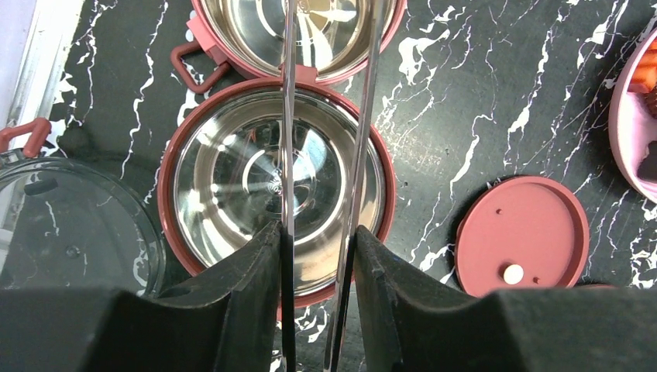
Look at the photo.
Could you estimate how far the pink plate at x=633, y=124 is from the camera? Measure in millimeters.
Around 327 mm.
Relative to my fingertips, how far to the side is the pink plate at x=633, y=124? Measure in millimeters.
Close to 309 mm right.
